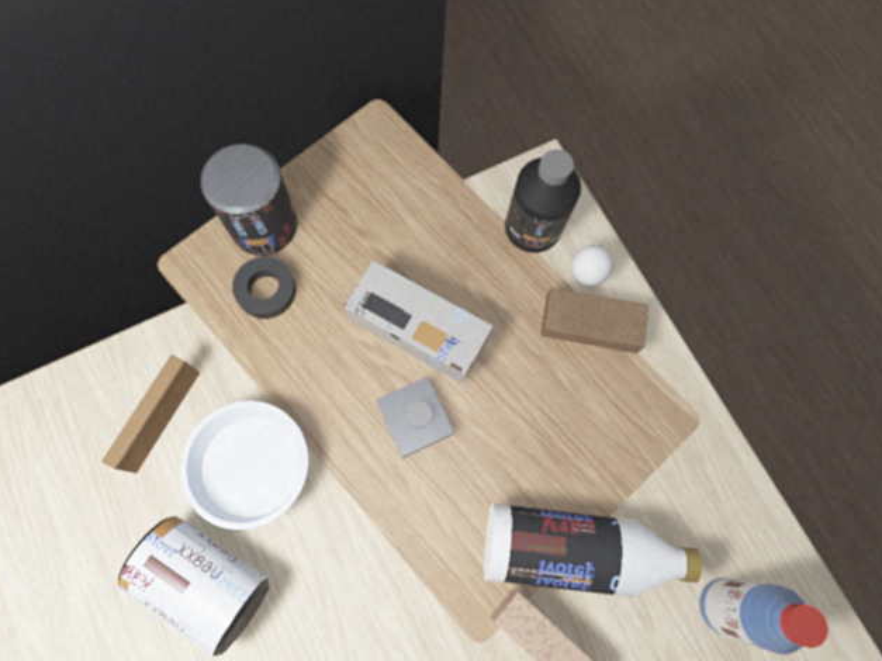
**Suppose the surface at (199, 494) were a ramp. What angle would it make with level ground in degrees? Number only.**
74

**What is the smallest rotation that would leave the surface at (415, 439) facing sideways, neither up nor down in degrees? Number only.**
89

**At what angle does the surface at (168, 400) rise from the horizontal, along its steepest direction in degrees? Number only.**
89

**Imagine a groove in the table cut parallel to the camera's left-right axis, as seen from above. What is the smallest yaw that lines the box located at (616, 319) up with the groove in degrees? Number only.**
10

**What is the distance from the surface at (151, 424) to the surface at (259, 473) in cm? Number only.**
11

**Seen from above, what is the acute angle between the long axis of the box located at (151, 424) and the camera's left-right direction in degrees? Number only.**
63

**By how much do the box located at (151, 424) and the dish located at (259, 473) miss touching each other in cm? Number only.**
4

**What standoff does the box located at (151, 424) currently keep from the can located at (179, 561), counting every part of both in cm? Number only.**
6

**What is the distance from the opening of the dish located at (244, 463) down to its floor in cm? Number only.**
3

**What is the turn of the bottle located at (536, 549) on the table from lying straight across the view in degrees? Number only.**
6

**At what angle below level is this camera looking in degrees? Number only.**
73

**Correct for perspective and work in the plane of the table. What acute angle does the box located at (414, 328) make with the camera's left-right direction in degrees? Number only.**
30

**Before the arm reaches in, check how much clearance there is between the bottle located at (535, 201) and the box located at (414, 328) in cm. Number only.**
11

